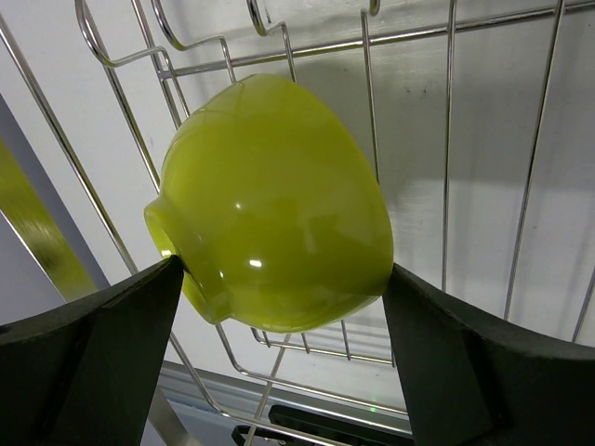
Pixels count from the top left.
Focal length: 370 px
Along the camera's depth axis, is the lime-green round bowl at (270,208) farther or closer than the rack at (168,73)?
A: closer B: farther
Answer:
A
Keeping the lime-green round bowl at (270,208) where it is, which way must the rack at (168,73) be moved to reach it, right or left?
A: left B: right
Answer:
B
Is the lime-green round bowl at (270,208) more than 3 centimetres wide from edge to edge?
A: Yes B: No
Answer:
A
With respect to the picture, does the rack at (168,73) head down or up to reach the lime-green round bowl at (270,208)?
A: down B: up
Answer:
A
